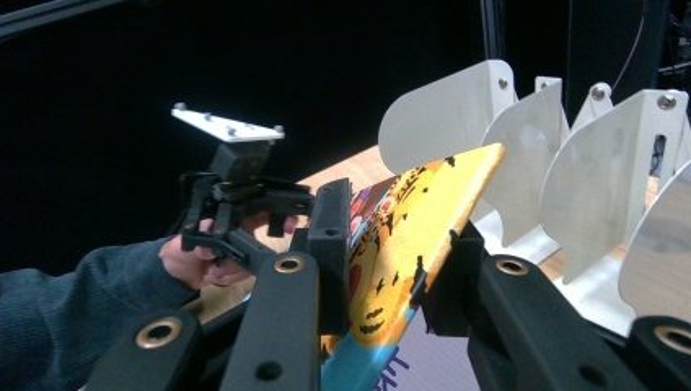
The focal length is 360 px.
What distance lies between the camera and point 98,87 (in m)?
0.90

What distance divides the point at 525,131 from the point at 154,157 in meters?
1.02

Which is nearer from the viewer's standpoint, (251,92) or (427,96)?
(427,96)

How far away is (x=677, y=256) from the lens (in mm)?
173

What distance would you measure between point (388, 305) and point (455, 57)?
156.0cm

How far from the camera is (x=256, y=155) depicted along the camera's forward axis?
0.30 m

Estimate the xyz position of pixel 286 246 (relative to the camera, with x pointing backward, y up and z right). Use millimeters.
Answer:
(-465, -68, -77)

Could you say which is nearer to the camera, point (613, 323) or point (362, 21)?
point (613, 323)

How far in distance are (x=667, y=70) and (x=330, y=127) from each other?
1286mm

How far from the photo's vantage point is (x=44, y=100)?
0.86 meters

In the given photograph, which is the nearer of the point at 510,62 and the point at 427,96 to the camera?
the point at 427,96

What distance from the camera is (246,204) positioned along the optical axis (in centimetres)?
31.3

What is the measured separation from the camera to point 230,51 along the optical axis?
102.6cm

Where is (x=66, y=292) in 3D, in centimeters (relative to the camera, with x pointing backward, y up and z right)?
(-34.4, -9.5, -27.3)

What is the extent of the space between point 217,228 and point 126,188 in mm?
918

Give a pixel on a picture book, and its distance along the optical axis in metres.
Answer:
[424,212], 0.090 metres

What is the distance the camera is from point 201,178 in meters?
0.33

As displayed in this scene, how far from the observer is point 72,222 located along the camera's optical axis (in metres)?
0.99
